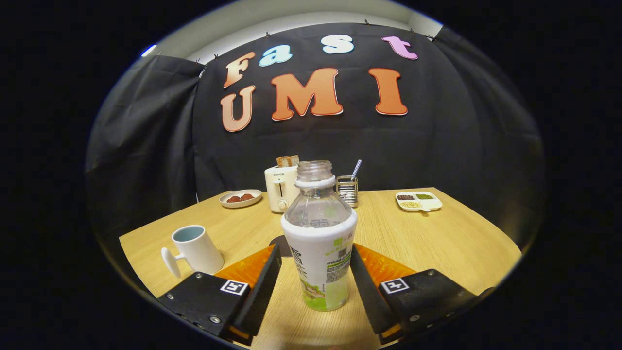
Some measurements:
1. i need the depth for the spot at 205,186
Roughly 870 millimetres.
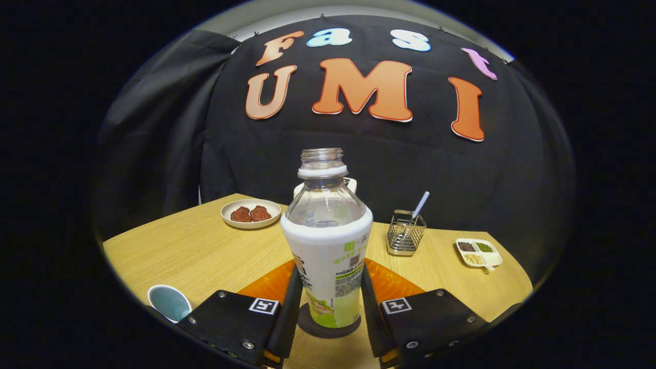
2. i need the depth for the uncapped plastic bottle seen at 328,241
Roughly 81 millimetres.
